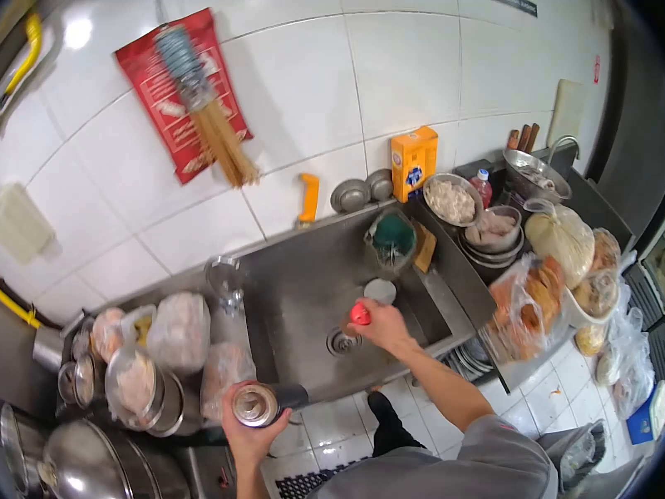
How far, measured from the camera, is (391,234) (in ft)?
2.159

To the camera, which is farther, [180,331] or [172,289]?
[172,289]

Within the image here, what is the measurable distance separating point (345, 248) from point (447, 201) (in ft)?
1.078

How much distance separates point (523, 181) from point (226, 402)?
854mm

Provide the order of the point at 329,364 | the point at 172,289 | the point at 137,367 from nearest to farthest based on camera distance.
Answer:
the point at 137,367 < the point at 172,289 < the point at 329,364

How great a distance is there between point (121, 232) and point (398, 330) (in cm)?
67.1

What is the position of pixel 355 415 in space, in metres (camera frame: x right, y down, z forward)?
(0.138, 0.878, 1.159)

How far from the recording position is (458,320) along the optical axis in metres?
0.578

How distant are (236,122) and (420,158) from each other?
1.420 ft

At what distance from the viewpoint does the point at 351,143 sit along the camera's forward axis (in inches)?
21.72

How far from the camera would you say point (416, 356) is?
427mm

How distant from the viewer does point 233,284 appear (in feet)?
2.262

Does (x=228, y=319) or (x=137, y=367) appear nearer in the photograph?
(x=137, y=367)

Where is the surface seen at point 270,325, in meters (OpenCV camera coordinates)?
(-0.220, 0.273, 0.876)

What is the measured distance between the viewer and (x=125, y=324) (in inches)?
19.72

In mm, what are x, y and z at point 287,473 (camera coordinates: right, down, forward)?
(-210, 1181, 955)

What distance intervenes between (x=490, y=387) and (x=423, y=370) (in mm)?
883

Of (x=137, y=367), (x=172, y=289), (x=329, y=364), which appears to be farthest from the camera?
(x=329, y=364)

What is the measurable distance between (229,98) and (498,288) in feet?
2.197

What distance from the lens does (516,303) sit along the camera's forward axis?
0.420 meters

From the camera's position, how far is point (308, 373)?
0.760 meters

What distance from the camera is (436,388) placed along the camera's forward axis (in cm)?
38.1

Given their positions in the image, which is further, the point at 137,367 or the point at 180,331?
the point at 180,331
